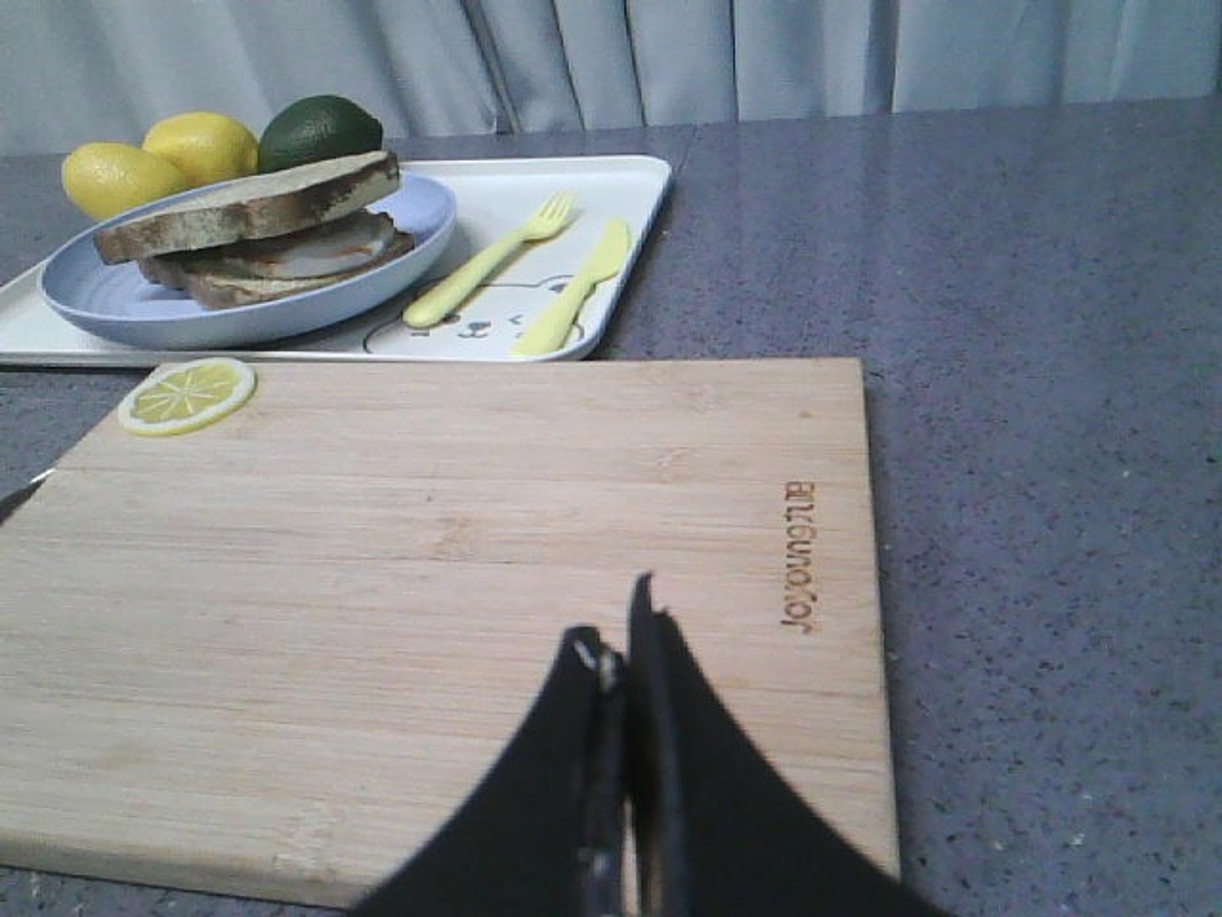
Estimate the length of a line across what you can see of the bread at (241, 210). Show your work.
Real size ≈ 16.5 cm
Edges: (94, 243), (398, 176)
Size in the image = √((398 − 94)² + (243 − 176)²) = 311 px
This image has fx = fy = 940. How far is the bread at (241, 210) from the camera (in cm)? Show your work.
Distance = focal length × real size / size in the image = 940 × 16.5 / 311 = 49.9 cm
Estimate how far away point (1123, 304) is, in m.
0.437
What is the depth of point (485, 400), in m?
0.399
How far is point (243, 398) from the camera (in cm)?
41.9
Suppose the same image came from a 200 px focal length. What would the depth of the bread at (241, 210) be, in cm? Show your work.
Distance = focal length × real size / size in the image = 200 × 16.5 / 311 = 10.6 cm
